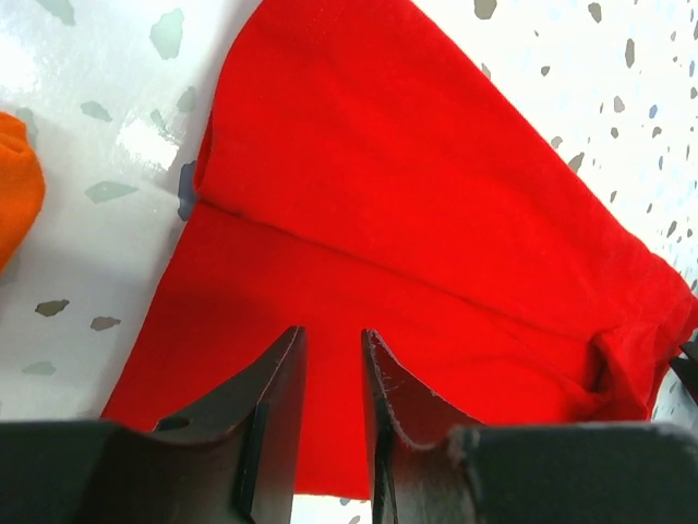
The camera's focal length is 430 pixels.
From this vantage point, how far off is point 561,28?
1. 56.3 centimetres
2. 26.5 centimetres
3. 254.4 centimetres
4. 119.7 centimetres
2. 26.5 centimetres
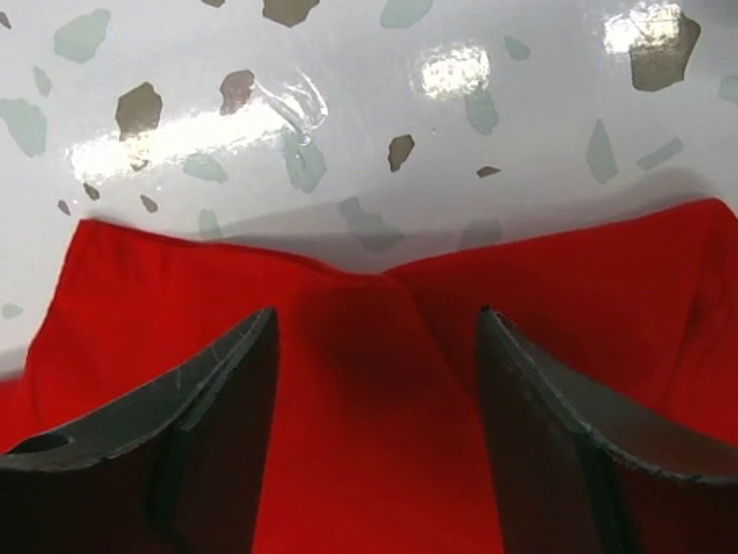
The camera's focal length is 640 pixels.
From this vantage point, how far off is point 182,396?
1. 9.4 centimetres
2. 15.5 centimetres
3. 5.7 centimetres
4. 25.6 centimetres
1. 9.4 centimetres
